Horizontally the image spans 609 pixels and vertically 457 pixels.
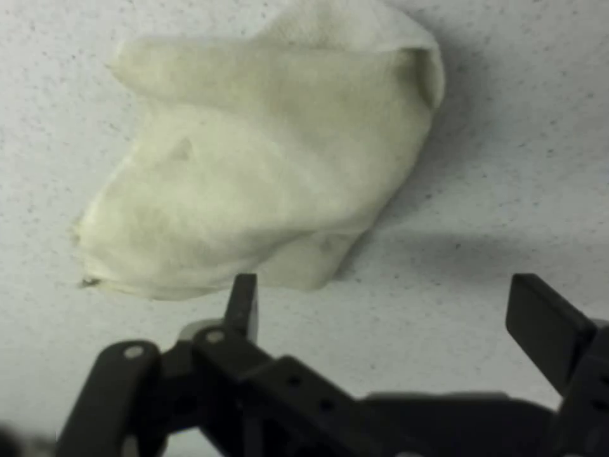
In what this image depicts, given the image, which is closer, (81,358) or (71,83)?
(71,83)

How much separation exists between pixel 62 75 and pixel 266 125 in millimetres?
95

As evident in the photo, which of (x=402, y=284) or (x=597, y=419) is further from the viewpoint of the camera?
(x=402, y=284)

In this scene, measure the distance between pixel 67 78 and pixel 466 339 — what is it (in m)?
0.253

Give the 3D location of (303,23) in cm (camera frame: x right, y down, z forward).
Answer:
(0.0, -7.7, 17.5)

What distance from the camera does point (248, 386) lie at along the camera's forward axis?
3.62 inches

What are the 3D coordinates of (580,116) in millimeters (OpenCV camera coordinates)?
(112, -46, 194)

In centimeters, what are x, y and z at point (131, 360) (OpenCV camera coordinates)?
(-3.9, 3.0, 10.3)

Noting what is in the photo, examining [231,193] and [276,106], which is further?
[231,193]

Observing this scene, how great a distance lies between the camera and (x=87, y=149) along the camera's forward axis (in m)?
0.222

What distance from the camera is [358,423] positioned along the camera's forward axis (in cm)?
7.9

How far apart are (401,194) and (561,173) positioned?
0.226ft

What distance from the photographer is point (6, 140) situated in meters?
0.224

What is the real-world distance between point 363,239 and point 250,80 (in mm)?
103

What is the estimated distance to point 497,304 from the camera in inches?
10.27

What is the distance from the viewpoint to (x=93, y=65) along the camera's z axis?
7.75 inches

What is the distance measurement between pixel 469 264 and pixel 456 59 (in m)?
0.109

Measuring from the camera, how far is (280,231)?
0.679ft

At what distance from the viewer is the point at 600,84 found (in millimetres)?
182

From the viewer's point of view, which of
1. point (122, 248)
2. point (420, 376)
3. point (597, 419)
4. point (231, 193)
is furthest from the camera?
point (420, 376)

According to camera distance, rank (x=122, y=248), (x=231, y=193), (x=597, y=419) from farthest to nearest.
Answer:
(x=122, y=248) → (x=231, y=193) → (x=597, y=419)

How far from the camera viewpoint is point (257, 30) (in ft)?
0.598

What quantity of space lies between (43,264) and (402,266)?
20.9cm
